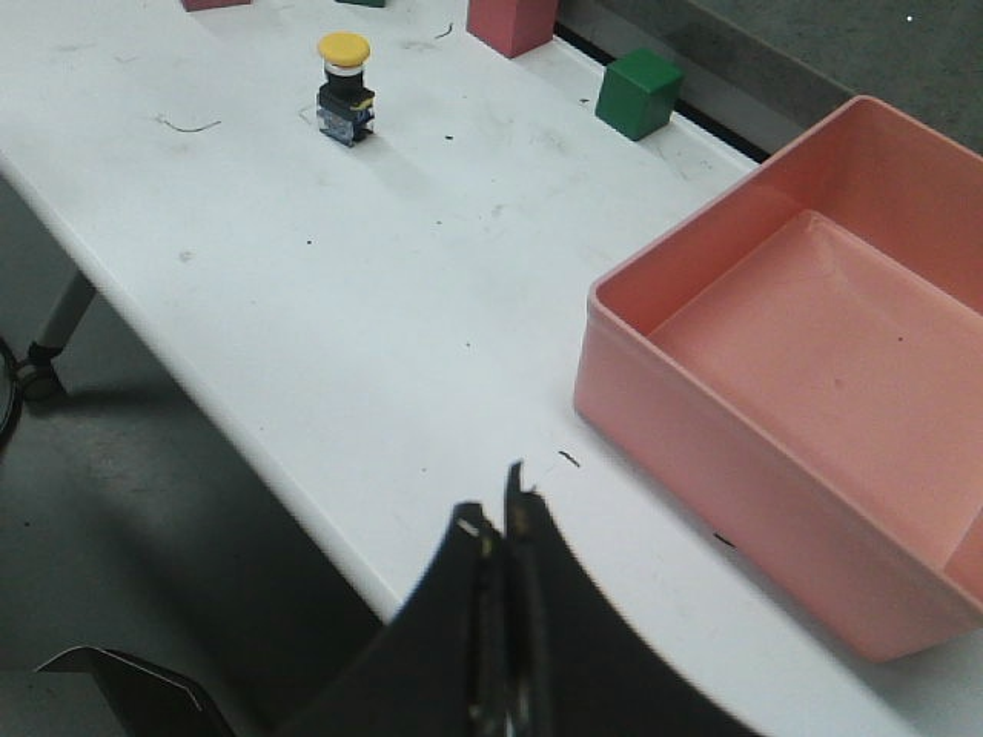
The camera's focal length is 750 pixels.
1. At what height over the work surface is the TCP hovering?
I'd estimate 274 millimeters.
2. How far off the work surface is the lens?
The camera is at 384 millimeters.
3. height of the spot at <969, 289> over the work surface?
Its height is 20 millimeters.
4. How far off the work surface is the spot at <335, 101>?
It's 36 millimeters up.
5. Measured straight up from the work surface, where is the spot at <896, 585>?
It's 76 millimeters up.
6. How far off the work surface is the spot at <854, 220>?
Its height is 18 millimeters.
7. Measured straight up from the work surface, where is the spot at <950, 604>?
Its height is 90 millimeters.
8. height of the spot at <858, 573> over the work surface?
It's 63 millimeters up.
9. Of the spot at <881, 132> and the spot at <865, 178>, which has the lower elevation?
The spot at <865, 178> is lower.
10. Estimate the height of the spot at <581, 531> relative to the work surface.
It's 0 millimeters up.
